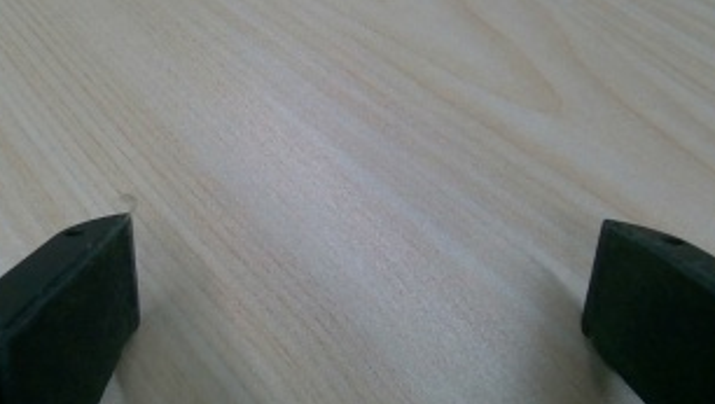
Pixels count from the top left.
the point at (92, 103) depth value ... 121 mm
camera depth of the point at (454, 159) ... 121 mm
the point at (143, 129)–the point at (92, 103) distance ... 16 mm
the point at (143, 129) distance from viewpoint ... 118 mm
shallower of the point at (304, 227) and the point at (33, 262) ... the point at (33, 262)
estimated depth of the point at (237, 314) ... 100 mm
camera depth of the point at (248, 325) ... 99 mm
